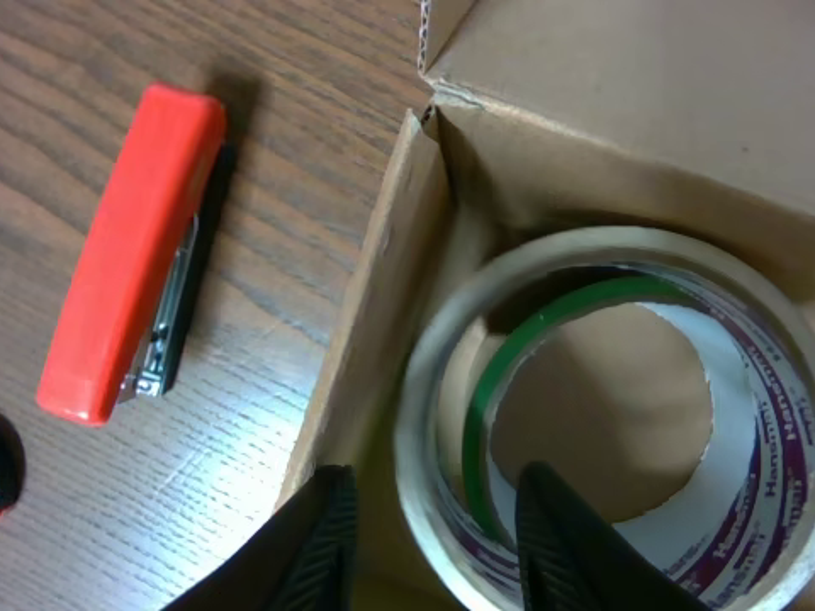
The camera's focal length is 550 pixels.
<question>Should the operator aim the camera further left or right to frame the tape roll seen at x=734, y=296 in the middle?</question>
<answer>right</answer>
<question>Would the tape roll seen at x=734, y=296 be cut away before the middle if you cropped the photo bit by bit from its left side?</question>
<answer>no</answer>
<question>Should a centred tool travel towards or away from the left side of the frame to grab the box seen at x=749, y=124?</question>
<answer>away from</answer>
